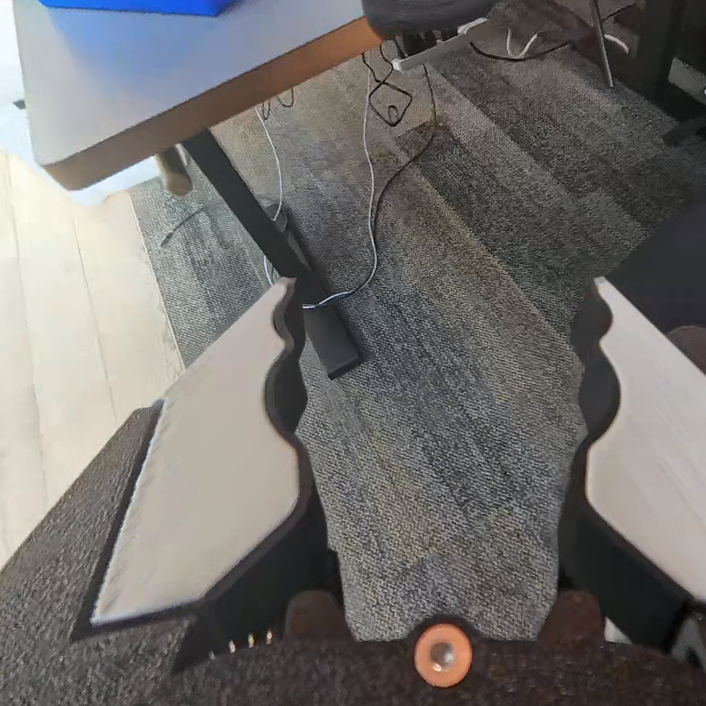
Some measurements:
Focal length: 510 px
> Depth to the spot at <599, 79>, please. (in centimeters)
127.4 cm from the camera.
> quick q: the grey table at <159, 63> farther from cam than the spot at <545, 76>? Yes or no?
No
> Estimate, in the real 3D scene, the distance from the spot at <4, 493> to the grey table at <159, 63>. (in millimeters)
Roughly 1046 mm in a straight line.
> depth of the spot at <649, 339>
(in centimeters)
It's 9.6 cm away.
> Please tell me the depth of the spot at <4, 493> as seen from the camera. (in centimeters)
It's about 123.9 cm away.
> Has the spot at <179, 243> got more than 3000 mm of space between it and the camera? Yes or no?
No
